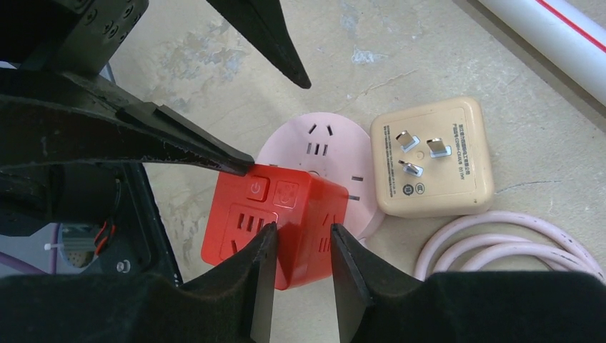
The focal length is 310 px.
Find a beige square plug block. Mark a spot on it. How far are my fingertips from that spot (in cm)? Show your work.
Where the fingertips would meet: at (304, 231), depth ≈ 14.8 cm
Beige square plug block: at (438, 187), depth ≈ 15.2 cm
Forward = object depth - fingertip depth = 15.2 - 14.8 = 0.4 cm
Right of the fingertips ≈ 6.5 cm
Down from the fingertips ≈ -2.0 cm
Straight-line distance = sqrt(forward^2 + right^2 + down^2) = sqrt(0.4^2 + 6.5^2 + (-2.0)^2) = 6.8 cm
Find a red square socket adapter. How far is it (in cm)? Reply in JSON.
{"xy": [283, 196], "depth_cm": 15.5}
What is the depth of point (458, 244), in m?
0.192
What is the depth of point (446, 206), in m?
0.150
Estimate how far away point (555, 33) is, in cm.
17.2
